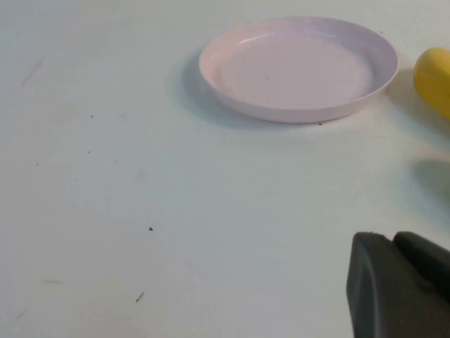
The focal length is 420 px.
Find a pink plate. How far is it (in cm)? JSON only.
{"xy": [294, 70], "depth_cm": 42.1}
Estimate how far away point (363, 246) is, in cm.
10.2
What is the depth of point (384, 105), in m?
0.37
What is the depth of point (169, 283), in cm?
25.5
